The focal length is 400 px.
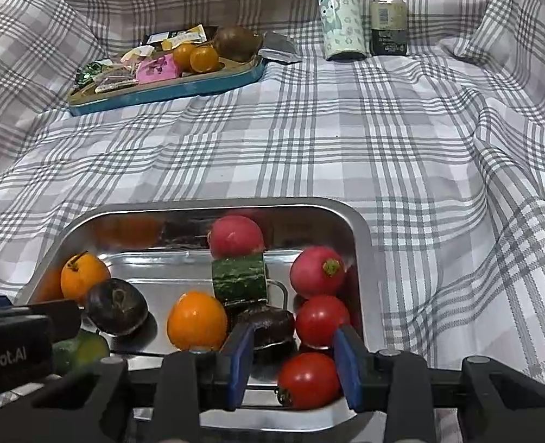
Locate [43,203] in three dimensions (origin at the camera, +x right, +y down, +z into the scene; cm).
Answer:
(-24.8, -2.1, 38.9)

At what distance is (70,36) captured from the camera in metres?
0.622

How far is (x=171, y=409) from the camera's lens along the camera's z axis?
0.224ft

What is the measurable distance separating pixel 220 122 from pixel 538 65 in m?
0.403

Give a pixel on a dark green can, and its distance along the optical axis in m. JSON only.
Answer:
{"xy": [388, 27], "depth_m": 0.557}

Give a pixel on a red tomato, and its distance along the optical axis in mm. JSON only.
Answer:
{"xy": [309, 380], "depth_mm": 205}

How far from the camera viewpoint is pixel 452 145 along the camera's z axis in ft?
1.206

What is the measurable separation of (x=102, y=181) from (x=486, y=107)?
40.2cm

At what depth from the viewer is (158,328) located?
0.278 metres

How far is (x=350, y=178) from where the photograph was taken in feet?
1.130

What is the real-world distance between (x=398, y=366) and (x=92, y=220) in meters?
0.313

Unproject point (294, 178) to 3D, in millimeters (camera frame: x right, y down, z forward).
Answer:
(19, -37, 354)

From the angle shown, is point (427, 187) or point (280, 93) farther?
point (280, 93)

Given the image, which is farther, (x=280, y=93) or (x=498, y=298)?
(x=280, y=93)

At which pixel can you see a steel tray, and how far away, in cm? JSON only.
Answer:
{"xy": [360, 227], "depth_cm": 28.4}

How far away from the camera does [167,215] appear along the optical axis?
32.6 cm

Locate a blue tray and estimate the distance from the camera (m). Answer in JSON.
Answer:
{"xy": [170, 88], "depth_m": 0.529}

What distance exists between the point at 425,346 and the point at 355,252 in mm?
77

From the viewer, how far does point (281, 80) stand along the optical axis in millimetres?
527

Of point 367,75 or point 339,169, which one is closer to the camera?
point 339,169

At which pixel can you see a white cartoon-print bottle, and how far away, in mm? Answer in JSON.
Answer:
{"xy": [341, 15], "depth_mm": 558}

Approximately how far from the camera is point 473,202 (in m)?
0.300
